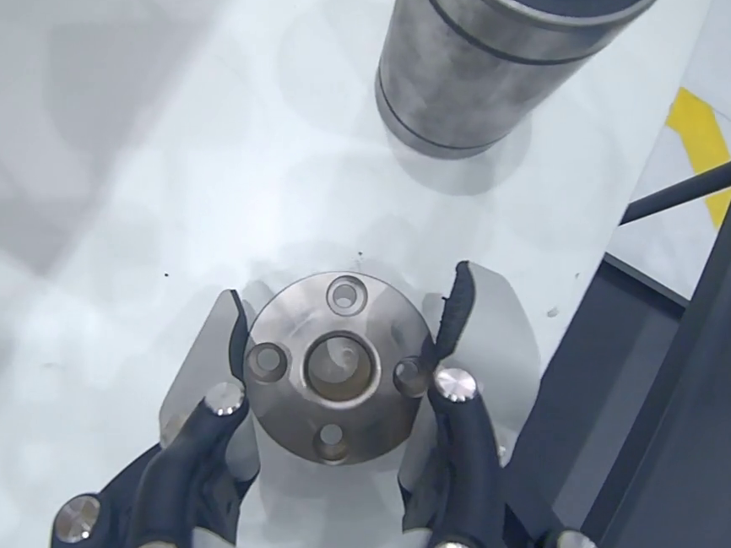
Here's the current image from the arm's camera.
<question>How wide must the gripper open to fit around the flanged disc @ 329,367?</question>
<answer>Probably around 4.8 centimetres.</answer>
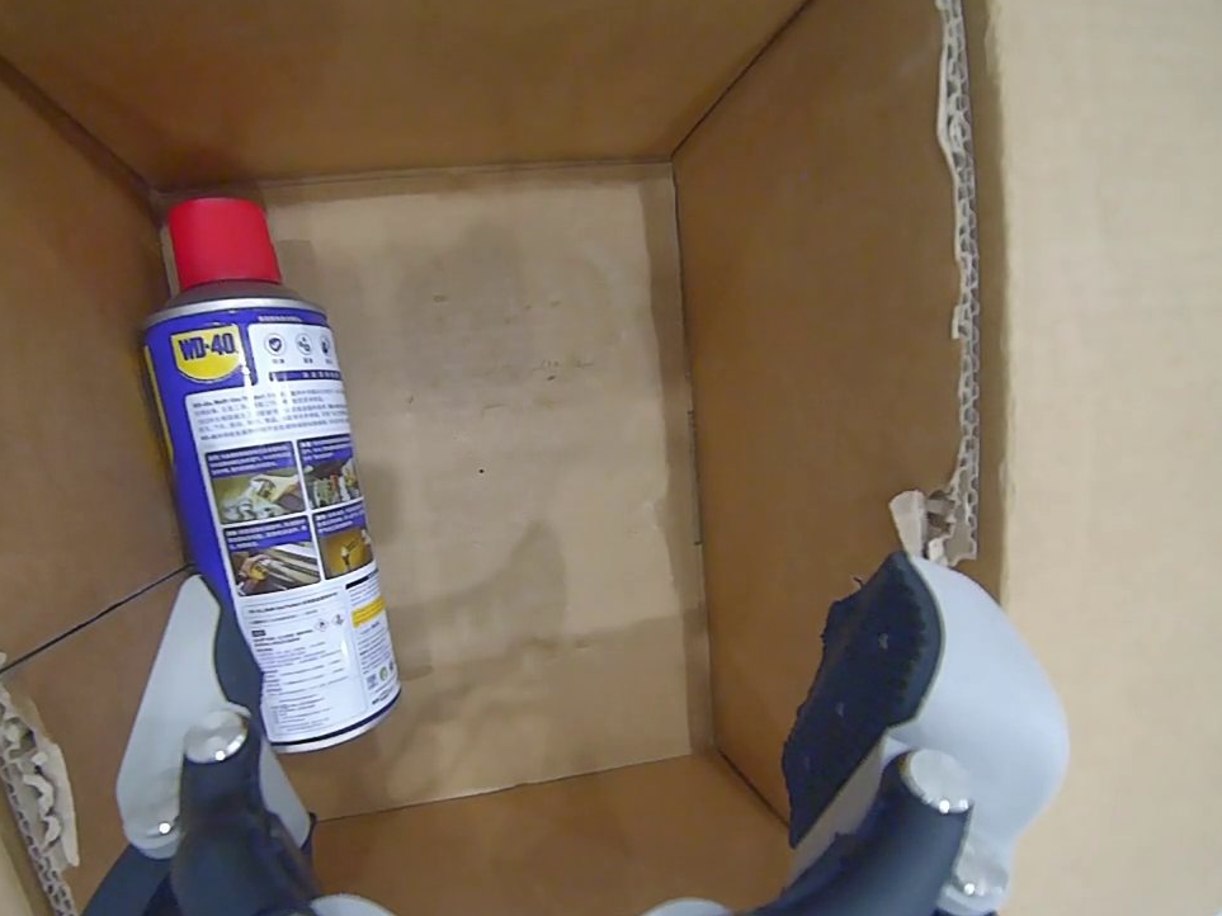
<question>How wide must the gripper open to fit around the spray can @ 281,497?</question>
<answer>Probably around 6.0 centimetres.</answer>
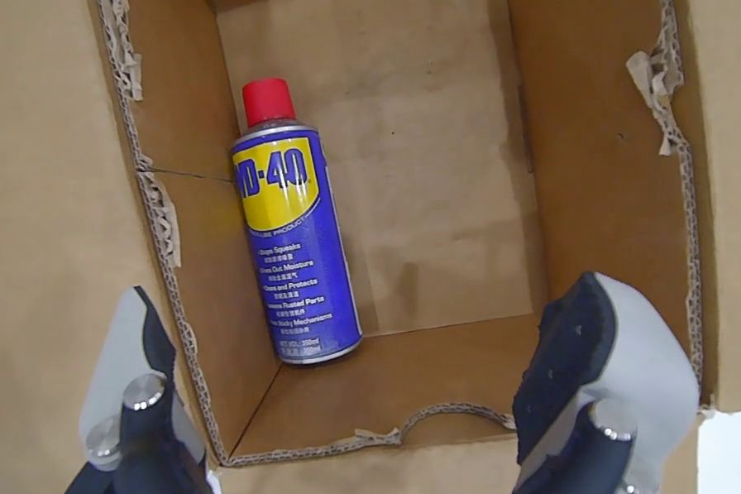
<question>How wide must the gripper open to fit around the can @ 292,237?</question>
<answer>Probably around 6.2 centimetres.</answer>
